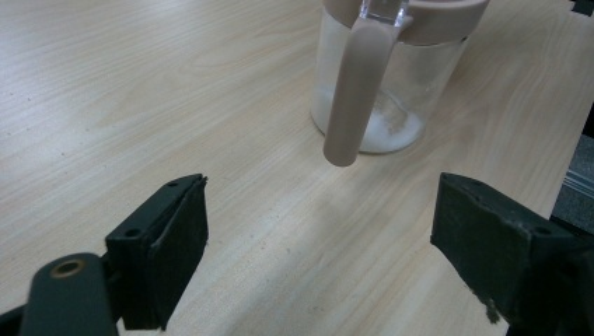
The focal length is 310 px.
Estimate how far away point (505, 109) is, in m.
0.237
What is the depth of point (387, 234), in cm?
16.0
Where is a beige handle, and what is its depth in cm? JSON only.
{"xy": [374, 35], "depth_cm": 11.5}
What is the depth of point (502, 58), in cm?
29.0
